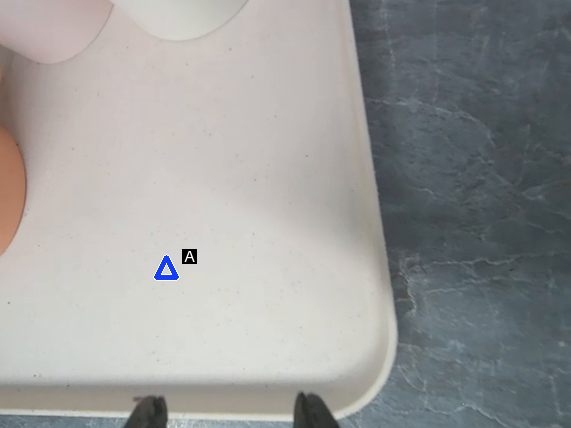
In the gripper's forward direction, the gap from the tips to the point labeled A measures 9.5cm.
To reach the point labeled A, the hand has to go left.
